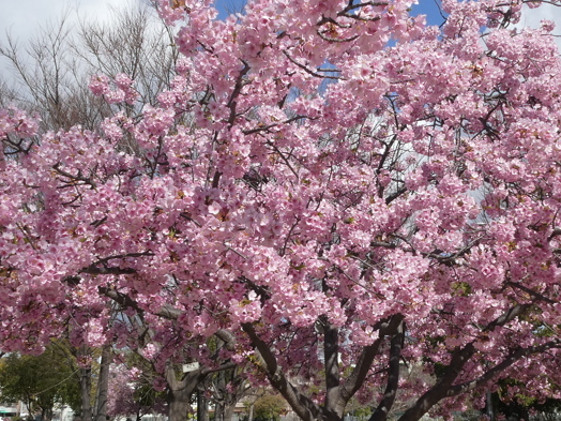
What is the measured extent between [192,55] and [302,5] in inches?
58.4

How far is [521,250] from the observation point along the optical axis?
5826 mm

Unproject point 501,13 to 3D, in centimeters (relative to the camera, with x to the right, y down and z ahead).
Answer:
(286, -255, 888)

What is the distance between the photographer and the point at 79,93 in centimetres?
1771

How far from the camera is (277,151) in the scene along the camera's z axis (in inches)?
217

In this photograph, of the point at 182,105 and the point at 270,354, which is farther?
the point at 182,105

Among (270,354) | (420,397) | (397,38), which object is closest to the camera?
(397,38)

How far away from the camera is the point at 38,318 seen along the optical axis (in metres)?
5.74

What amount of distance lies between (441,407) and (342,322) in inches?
159

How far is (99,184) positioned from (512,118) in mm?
4303

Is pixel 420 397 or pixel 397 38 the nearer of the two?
pixel 397 38

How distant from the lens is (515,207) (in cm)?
601

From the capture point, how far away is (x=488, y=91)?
767cm

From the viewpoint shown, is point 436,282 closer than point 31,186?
No

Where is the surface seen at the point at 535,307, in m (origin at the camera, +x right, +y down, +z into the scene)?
(2.68, 1.02, 7.14)

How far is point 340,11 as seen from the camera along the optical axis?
4.06 m

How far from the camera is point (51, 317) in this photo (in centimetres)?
601

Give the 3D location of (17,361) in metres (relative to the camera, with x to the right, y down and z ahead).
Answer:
(-14.27, 8.22, 38.28)

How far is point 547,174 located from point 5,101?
51.9ft

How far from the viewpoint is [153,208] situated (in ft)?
15.6

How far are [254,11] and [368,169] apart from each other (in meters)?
2.76

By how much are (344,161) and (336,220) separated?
1221mm

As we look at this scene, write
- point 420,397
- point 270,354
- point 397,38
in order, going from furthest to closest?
point 420,397
point 270,354
point 397,38
